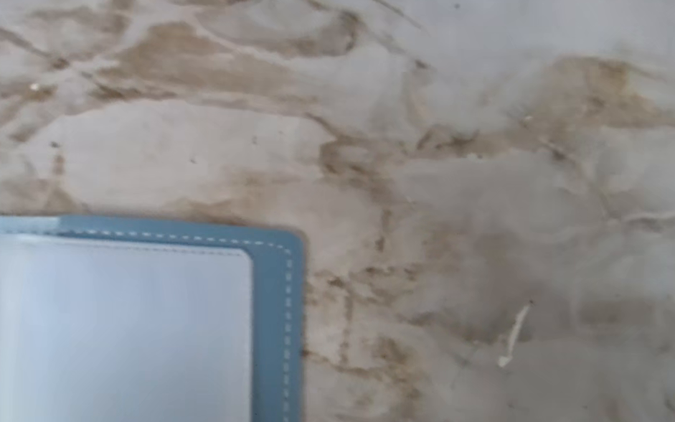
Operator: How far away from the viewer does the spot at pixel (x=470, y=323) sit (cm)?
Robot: 13.6 cm
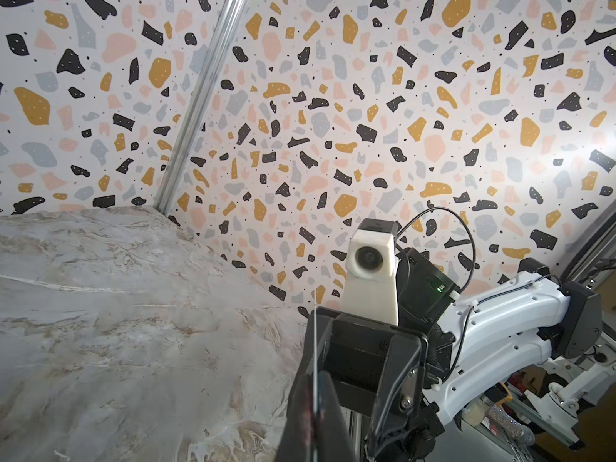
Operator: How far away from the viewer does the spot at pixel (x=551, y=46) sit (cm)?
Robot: 56.1 cm
